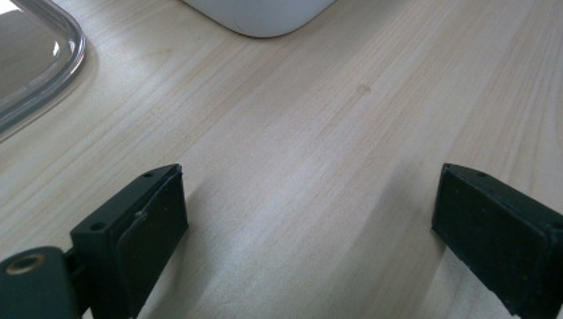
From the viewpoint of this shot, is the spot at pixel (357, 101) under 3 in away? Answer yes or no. No
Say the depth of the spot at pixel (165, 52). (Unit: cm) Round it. 14 cm
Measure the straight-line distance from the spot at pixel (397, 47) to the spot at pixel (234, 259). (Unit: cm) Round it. 12 cm
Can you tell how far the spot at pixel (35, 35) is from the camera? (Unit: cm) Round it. 14 cm
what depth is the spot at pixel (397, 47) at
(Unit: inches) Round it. 6 in
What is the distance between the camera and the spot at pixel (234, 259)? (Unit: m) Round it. 0.10 m
